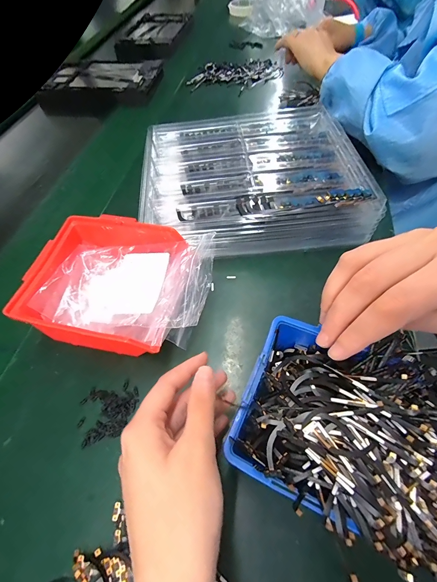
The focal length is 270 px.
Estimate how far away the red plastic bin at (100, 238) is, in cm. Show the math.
Edges: (2, 312), (160, 346)
Actual span ≈ 16.4 cm
Span in pixels = √((160 - 2)² + (346 - 312)²) = 162 px
Distance from the camera = focal length · actual span / span in pixels = 270 · 16.4 / 162 = 27.3 cm
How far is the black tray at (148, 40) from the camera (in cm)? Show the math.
Edges: (117, 59), (191, 15)
Actual span ≈ 22.4 cm
Span in pixels = √((191 - 117)² + (59 - 15)²) = 86 px
Distance from the camera = focal length · actual span / span in pixels = 270 · 22.4 / 86 = 70.3 cm
